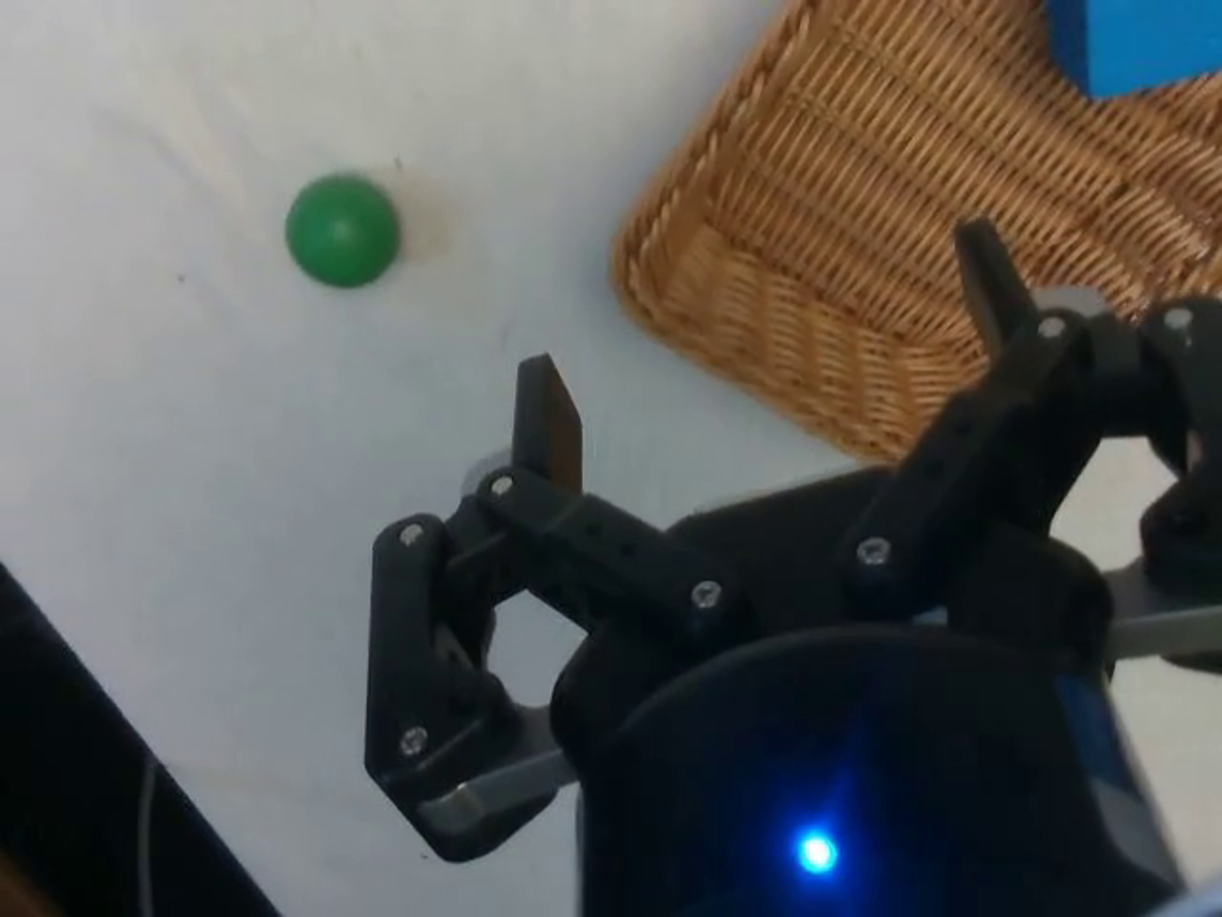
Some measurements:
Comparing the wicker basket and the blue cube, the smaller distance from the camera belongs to the blue cube.
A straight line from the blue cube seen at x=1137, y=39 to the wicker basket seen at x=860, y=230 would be twelve centimetres long.
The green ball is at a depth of forty-four centimetres.
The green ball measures four centimetres across.
